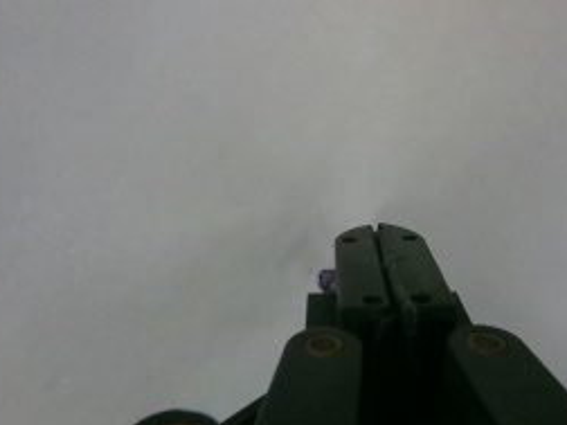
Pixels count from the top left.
[request] Could you estimate how far pixel (113, 19) is from the camera, in cm? Return JSON.
[reply] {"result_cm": 13.4}
[request] camera to pixel (302, 52) distance pls
(in cm) Return JSON.
[reply] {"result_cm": 13.5}
[request] Say how far pixel (446, 61) is from pixel (511, 390). (in cm) Return JSON.
[reply] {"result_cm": 10.3}
[request] whats closer to the camera pixel (241, 394) or pixel (511, 390)
Return JSON.
[reply] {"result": "pixel (511, 390)"}
